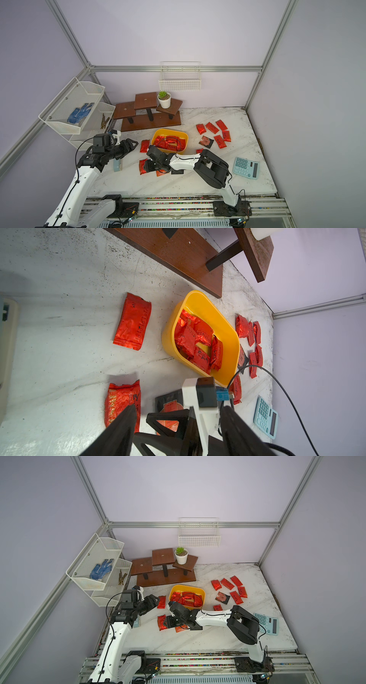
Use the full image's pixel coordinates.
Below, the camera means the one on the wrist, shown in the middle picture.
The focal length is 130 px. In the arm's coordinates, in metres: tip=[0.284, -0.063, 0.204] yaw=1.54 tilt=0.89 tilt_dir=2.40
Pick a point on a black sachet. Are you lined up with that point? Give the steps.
Black sachet: pixel (168, 404)
Spot straight below the gripper: (117, 383)
Offset right in the picture ≈ 0.112 m
Offset up in the picture ≈ -0.055 m
Picture right, in the arm's axes = (cos(yaw), sin(yaw)) = (cos(1.54), sin(1.54)) = (0.031, 1.000)
Picture up, in the arm's axes = (-sin(yaw), cos(yaw)) = (-1.000, 0.031)
Move = offset right × picture right + offset up × picture up = 0.112 × (0.031, 1.000) + (-0.055) × (-1.000, 0.031) = (0.058, 0.110) m
New position = tip + move = (0.284, -0.063) + (0.058, 0.110) = (0.342, 0.047) m
Distance to move = √(0.058² + 0.110²) = 0.124 m
Lined up (within 0.02 m)? 0.124 ≥ 0.02, so no
